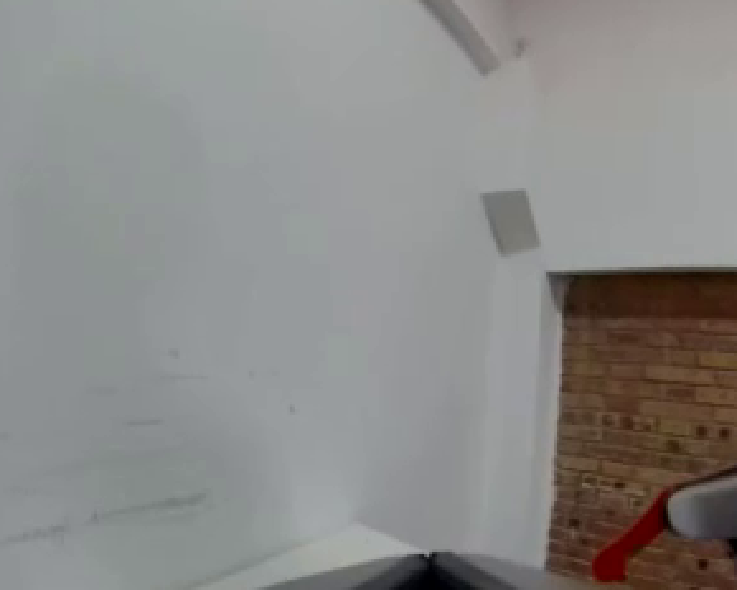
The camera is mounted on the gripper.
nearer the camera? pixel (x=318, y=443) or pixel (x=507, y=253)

Going with pixel (x=318, y=443).

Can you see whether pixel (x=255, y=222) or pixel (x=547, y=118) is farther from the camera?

That would be pixel (x=547, y=118).

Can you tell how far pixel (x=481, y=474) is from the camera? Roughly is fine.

About 1100 millimetres.

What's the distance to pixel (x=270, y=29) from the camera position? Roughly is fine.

About 631 millimetres.

